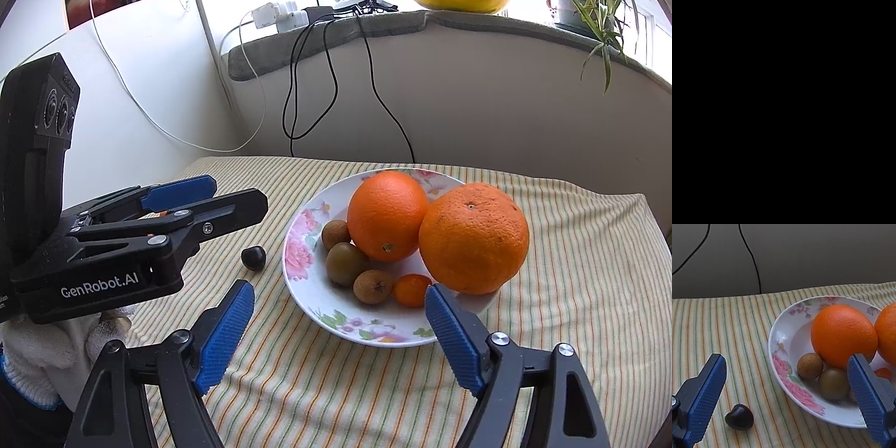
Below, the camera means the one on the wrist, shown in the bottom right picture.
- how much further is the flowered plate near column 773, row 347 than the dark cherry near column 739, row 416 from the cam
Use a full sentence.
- The depth of the flowered plate near column 773, row 347 minus the depth of the dark cherry near column 739, row 416 comes out to 0.039 m.
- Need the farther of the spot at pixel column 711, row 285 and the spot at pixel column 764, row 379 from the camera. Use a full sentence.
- Of the spot at pixel column 711, row 285 and the spot at pixel column 764, row 379, the one with the larger depth is the spot at pixel column 711, row 285.
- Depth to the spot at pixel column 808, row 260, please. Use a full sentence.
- Along the camera's viewing axis, the spot at pixel column 808, row 260 is 0.475 m out.
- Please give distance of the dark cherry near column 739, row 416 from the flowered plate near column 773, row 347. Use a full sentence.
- The 3D distance between the dark cherry near column 739, row 416 and the flowered plate near column 773, row 347 comes to 0.076 m.
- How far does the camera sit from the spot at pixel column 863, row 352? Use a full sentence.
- The range from the camera to the spot at pixel column 863, row 352 is 0.201 m.
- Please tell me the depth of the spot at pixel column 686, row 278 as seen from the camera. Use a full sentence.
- The spot at pixel column 686, row 278 sits 0.421 m from the camera.
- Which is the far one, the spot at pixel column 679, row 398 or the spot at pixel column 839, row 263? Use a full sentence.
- Checking the spot at pixel column 679, row 398 against the spot at pixel column 839, row 263, the farther from the camera turns out to be the spot at pixel column 839, row 263.
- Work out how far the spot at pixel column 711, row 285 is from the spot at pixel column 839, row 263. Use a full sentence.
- Measured point to point, the spot at pixel column 711, row 285 and the spot at pixel column 839, row 263 are 0.307 m apart.
